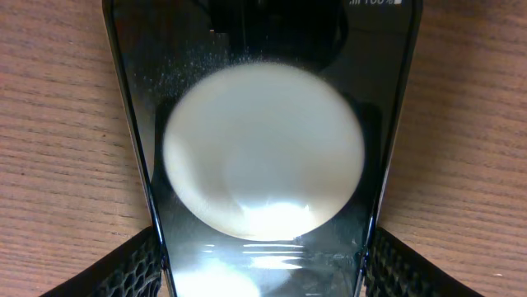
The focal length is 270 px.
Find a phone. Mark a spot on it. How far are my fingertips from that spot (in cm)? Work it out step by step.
Where the fingertips would meet: pixel (263, 243), depth ≈ 9.5 cm
Phone: pixel (179, 40), depth ≈ 6.2 cm
Forward = object depth - fingertip depth = 6.2 - 9.5 = -3.3 cm
Right of the fingertips ≈ -1.9 cm
Down from the fingertips ≈ -5.9 cm
Distance = sqrt(forward^2 + right^2 + down^2) = sqrt((-3.3)^2 + (-1.9)^2 + (-5.9)^2) = 7.0 cm
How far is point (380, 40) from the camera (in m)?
0.063
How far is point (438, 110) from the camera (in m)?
0.076
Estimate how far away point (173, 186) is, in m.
0.079
